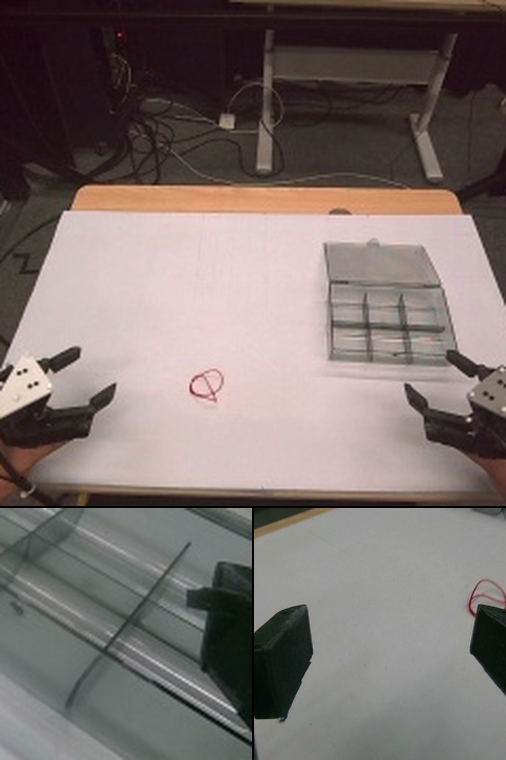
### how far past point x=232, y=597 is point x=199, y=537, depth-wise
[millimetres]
167 mm

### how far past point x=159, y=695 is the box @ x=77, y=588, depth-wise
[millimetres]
80 mm

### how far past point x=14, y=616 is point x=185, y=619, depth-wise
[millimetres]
82 mm

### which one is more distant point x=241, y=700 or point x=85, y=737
point x=85, y=737

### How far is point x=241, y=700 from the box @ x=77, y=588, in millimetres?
153 mm

